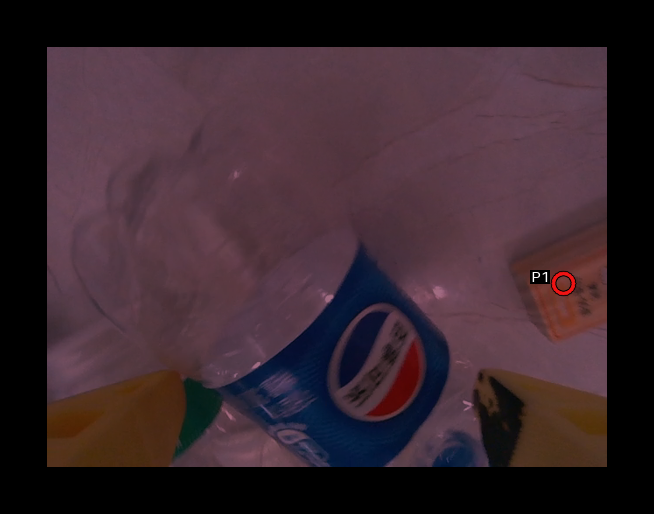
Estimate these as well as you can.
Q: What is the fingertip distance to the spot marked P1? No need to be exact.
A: 9 centimetres
